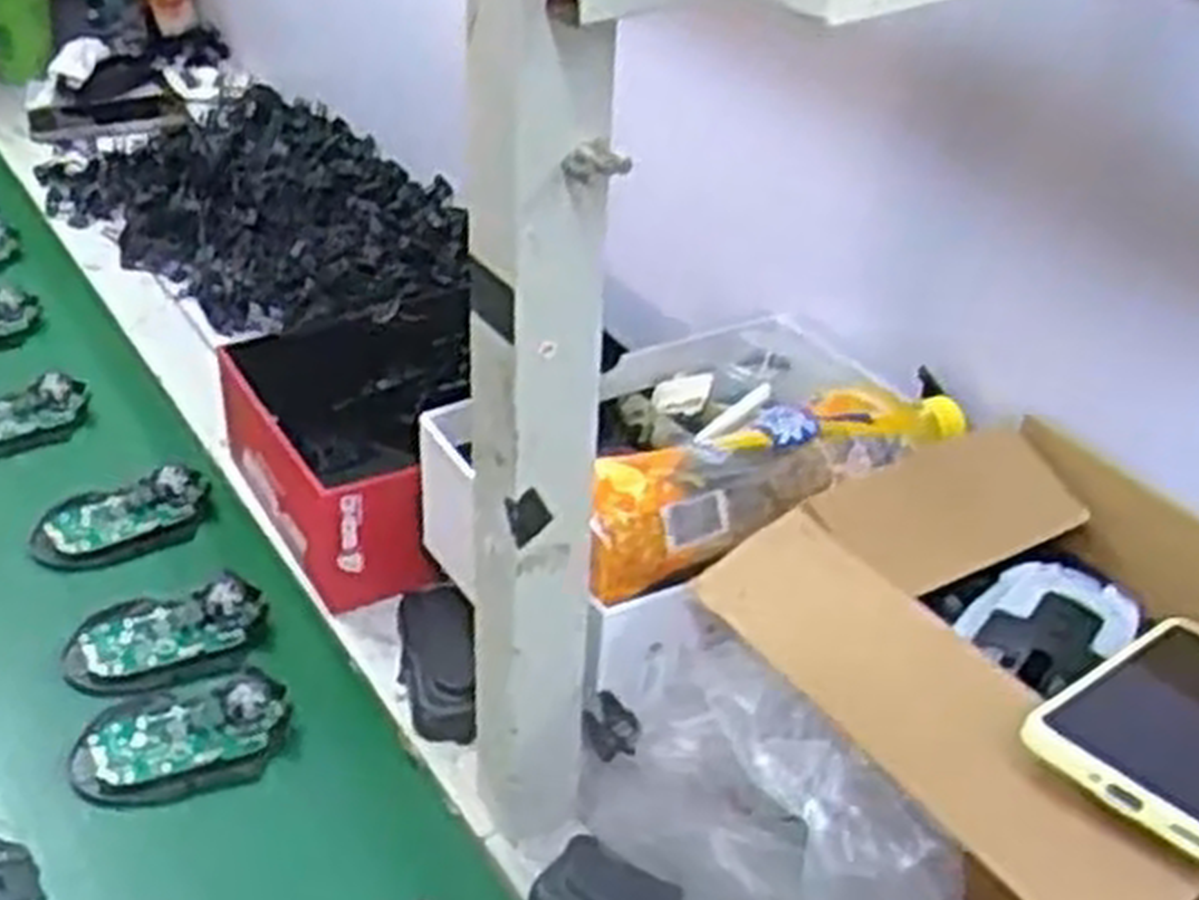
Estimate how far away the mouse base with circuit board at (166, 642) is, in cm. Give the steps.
Opposite edges: (62, 667), (268, 609)
True span ≈ 12.4 cm
Apparent span = sqrt((268 - 62)^2 + (667 - 609)^2) = 214 px
Focal length ≈ 1380 px
Depth = focal length * true span / apparent span = 1380 * 12.4 / 214 = 80.0 cm
